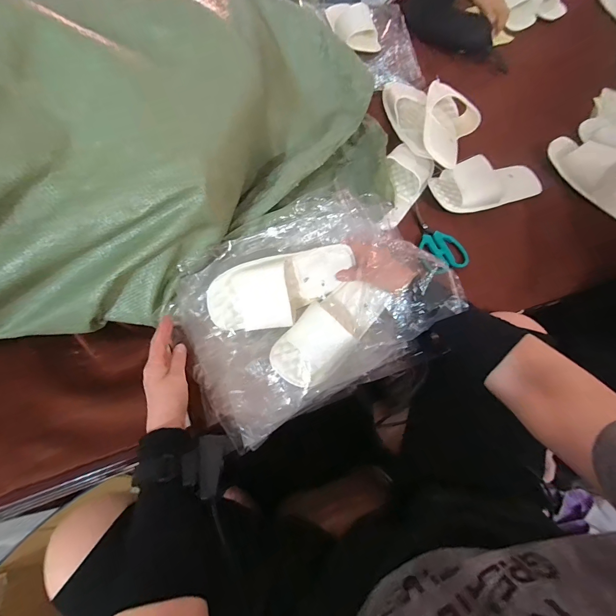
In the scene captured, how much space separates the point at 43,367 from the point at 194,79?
48.3 centimetres

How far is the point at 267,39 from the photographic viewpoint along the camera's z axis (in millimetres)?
569

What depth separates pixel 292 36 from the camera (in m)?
0.60

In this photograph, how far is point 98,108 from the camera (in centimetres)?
42.8

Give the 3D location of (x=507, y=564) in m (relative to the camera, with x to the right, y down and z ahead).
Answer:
(0.163, 0.209, 0.264)

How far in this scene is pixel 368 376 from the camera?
0.51 metres

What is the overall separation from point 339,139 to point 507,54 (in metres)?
0.84

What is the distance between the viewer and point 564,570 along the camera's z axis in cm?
24.7

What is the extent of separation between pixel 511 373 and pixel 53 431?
607mm

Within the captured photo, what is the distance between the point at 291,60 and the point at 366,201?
306mm

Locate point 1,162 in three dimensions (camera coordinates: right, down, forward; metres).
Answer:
(-0.355, -0.168, 0.376)

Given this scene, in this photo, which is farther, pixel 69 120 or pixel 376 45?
pixel 376 45

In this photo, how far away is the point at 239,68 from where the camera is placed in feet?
1.55

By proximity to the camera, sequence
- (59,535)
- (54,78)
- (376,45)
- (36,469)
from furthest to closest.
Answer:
1. (376,45)
2. (36,469)
3. (54,78)
4. (59,535)

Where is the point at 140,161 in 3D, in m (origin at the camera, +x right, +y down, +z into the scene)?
(-0.236, -0.207, 0.456)

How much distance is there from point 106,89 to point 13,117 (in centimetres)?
11.5

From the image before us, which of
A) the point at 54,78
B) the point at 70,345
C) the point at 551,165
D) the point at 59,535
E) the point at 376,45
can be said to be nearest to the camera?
the point at 59,535

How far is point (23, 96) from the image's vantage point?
38.2cm

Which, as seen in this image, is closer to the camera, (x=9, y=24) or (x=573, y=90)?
(x=9, y=24)

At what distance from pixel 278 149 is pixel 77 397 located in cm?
55.0

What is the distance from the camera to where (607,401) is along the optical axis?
12.36 inches

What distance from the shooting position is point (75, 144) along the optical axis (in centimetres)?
41.6

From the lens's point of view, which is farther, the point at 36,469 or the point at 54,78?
the point at 36,469
